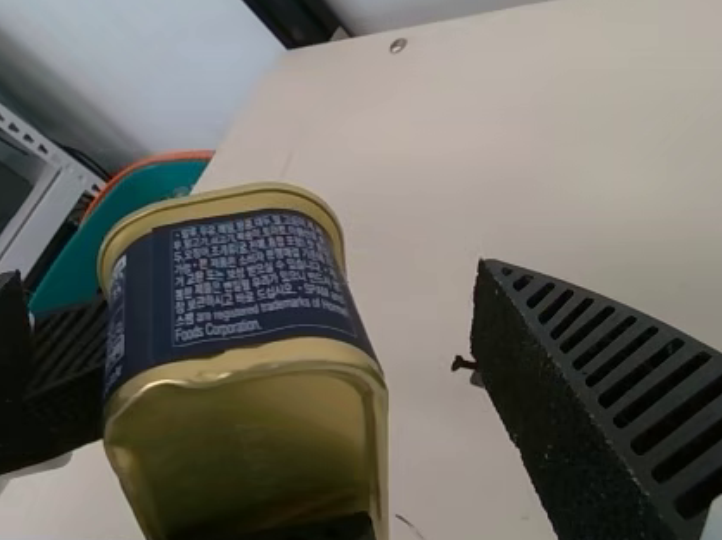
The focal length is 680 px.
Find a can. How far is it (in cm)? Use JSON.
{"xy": [247, 390], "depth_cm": 11.6}
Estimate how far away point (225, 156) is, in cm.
60.4
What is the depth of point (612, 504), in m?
0.08
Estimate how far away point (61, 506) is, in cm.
49.2
